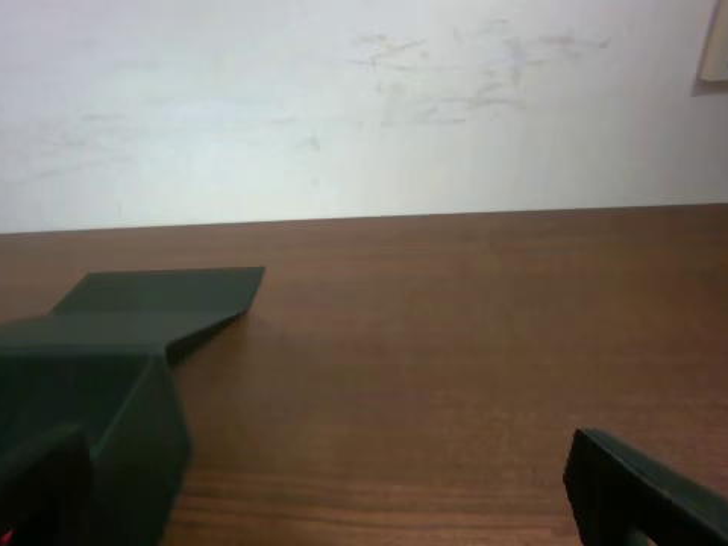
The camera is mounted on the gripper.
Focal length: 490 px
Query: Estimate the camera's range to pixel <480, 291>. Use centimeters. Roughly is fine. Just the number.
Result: 48
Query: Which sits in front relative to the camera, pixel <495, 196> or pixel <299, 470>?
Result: pixel <299, 470>
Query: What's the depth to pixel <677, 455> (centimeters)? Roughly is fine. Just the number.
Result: 32
